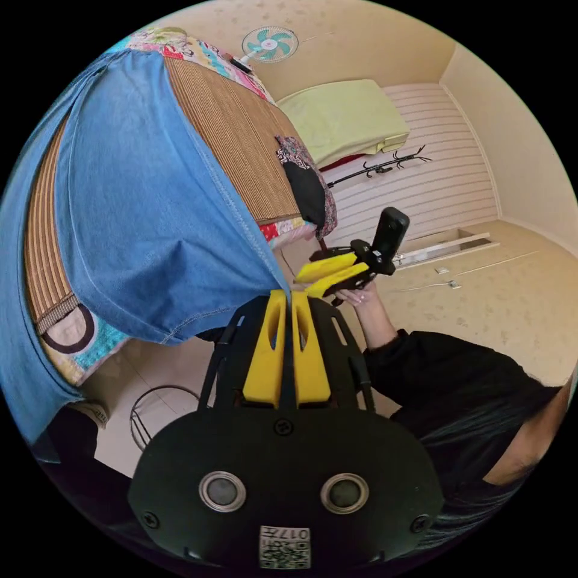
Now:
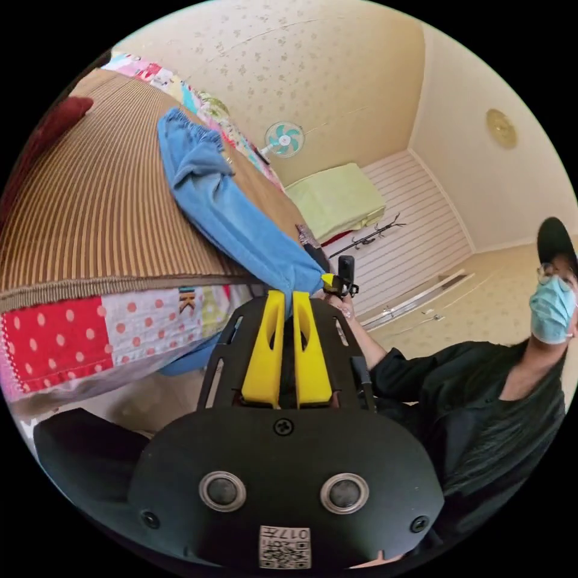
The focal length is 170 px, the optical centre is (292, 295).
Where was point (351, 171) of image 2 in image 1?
[367, 87]
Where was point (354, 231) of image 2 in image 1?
[367, 155]
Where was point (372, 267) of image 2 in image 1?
[385, 201]
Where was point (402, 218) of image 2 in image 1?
[427, 152]
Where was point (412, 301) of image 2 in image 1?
[424, 252]
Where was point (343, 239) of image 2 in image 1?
[352, 164]
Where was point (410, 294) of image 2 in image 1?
[424, 240]
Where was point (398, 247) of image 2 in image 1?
[418, 184]
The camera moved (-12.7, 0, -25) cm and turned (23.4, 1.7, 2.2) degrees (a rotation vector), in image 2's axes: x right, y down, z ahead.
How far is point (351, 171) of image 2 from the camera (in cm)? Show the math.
Same point in image 1: (367, 87)
Lens distortion: too large to triangulate
Depth by eye ≈ 180.6 cm
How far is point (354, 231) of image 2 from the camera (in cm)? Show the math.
Same point in image 1: (367, 155)
Lens distortion: too large to triangulate
Depth by eye ≈ 219.7 cm
